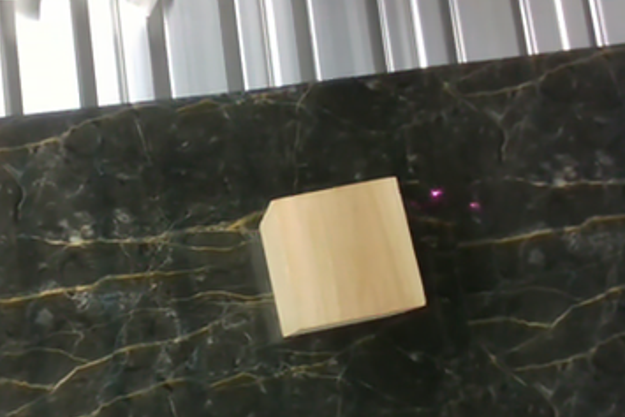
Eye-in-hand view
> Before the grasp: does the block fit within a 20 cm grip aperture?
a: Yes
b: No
a
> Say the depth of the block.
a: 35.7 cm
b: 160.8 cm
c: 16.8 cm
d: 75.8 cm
a
